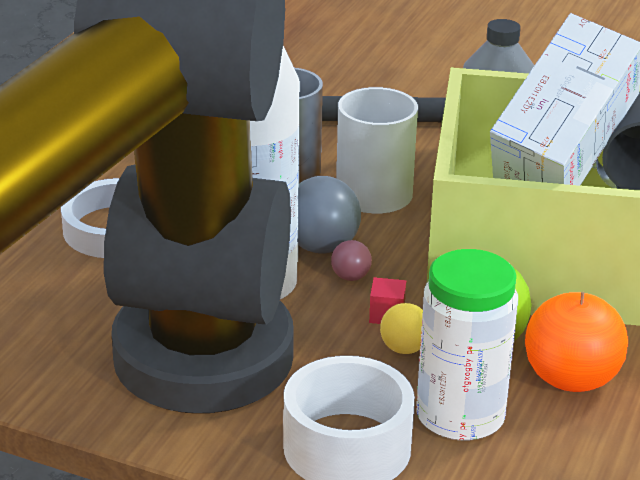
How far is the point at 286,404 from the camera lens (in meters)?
1.062

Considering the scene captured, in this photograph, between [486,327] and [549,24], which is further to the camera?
[549,24]

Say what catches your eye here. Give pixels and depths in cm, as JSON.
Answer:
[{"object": "box", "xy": [567, 105], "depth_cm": 118.5}, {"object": "ball", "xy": [402, 328], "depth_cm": 116.8}]

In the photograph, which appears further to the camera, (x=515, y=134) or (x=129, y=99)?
(x=515, y=134)

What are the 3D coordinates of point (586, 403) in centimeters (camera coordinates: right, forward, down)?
(20.2, 114.5, 12.4)

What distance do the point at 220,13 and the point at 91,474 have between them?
0.364 meters

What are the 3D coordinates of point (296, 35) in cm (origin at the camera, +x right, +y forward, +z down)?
(-2.6, 168.1, -22.7)

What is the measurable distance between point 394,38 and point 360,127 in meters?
0.378

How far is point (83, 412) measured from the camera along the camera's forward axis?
1.125 meters

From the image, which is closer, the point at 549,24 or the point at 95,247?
the point at 95,247

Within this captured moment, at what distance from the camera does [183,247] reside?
1.071 metres

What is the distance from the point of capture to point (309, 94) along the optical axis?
1.358 metres

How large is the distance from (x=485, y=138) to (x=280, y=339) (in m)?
0.333

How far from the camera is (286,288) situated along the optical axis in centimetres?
125.3

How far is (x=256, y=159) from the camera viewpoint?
3.840 feet

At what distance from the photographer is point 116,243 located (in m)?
1.078

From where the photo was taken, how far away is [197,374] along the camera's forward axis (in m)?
1.109

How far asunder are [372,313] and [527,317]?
0.128 m
